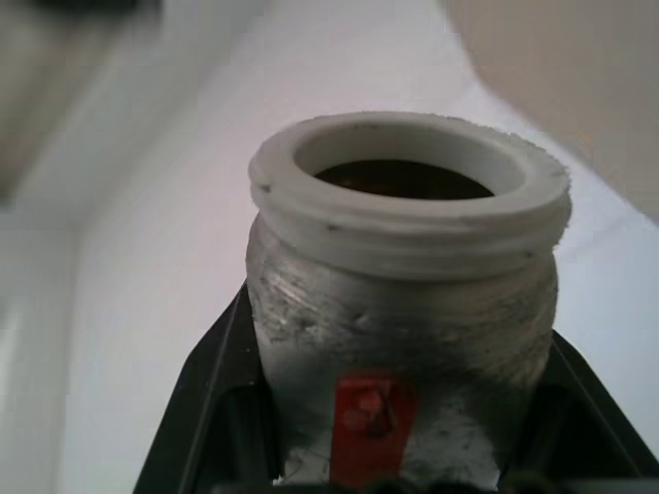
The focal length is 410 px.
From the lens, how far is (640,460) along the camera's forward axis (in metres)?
0.06

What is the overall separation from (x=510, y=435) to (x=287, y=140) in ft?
0.19

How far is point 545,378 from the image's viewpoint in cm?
6.4

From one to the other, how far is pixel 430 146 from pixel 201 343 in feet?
0.17

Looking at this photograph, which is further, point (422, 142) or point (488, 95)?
point (488, 95)

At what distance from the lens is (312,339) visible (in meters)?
0.06

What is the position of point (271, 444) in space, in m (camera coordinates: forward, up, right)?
(0.067, -0.032, -0.010)

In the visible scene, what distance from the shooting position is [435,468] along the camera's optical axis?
0.06 meters

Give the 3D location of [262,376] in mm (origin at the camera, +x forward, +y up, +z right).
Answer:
(63, -20, -11)

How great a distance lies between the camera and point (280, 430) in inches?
2.59

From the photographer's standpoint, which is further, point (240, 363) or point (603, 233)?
point (603, 233)

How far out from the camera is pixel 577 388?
6.2cm

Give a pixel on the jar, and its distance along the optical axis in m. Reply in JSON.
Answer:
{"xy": [402, 289], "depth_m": 0.052}

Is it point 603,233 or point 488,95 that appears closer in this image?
point 603,233

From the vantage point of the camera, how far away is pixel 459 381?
2.20 inches

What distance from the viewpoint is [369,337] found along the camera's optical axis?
0.176 ft
